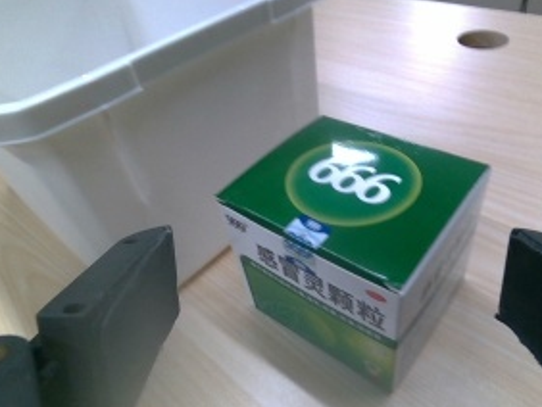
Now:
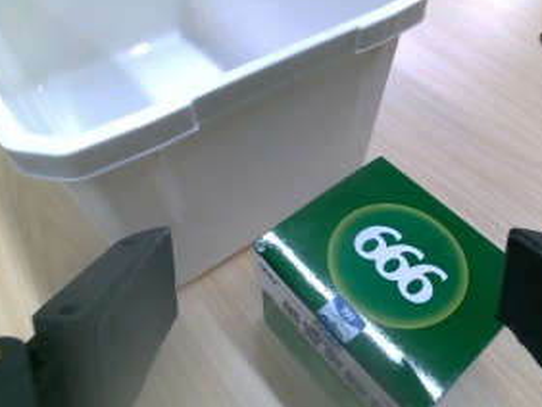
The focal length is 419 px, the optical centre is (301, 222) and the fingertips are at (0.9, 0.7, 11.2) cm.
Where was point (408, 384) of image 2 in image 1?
[383, 261]
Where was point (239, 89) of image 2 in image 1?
[172, 53]
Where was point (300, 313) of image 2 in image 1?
[272, 247]
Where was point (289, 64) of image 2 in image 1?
[212, 32]
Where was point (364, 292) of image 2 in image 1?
[325, 207]
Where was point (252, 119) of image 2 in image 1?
[194, 93]
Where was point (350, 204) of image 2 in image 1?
[300, 150]
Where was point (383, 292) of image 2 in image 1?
[344, 202]
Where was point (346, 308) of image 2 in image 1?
[311, 221]
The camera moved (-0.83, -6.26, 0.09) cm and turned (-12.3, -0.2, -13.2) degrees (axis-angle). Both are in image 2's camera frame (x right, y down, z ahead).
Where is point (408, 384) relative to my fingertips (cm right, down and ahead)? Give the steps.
Same point in image 1: (383, 261)
Lens distortion: small
Corrected for the turn = (383, 261) rotated by (12.3, 0.2, 13.2) degrees = (384, 189)
Parallax in y = 189 - 384 = -195 px
Pixels from centre = 189 - 222 = -33 px
Depth = (focal length * move down - pixels from centre * move ahead) / parallax = (419 * (-6.26) - (-33) * 0.09) / (-195) = (-2622.94 - (-2.97)) / (-195) = -2619.97 / (-195) = 13.4 cm
Right of the camera = (x - centre x) * depth / focal length = (408 - 301) * 13.4 / 419 = 3.4 cm
Down from the camera = (y - centre y) * depth / focal length = (384 - 222) * 13.4 / 419 = 5.2 cm
From the fingertips = (right, down, depth) - fingertips = (3.4, 5.2, 13.4) - (0.9, 0.7, 11.2) = (2.5, 4.5, 2.2) cm
Would closing now pinch that exact spot? no
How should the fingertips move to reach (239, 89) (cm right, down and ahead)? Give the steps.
Same point in image 1: (172, 53)
Lens distortion: small
Corrected for the turn = (172, 53) rotated by (12.3, 0.2, 13.2) degrees = (216, -92)
Parallax in y = -92 - 89 = -181 px
Pixels from centre = -92 - 222 = -314 px
Depth = (focal length * move down - pixels from centre * move ahead) / parallax = (419 * (-6.26) - (-314) * 0.09) / (-181) = (-2622.94 - (-28.26)) / (-181) = -2594.68 / (-181) = 14.3 cm
Right of the camera = (x - centre x) * depth / focal length = (239 - 301) * 14.3 / 419 = -2.1 cm
Down from the camera = (y - centre y) * depth / focal length = (89 - 222) * 14.3 / 419 = -4.5 cm
From the fingertips = (right, down, depth) - fingertips = (-2.1, -4.5, 14.3) - (0.9, 0.7, 11.2) = (-3.0, -5.2, 3.1) cm
Would closing now pinch that exact spot? no
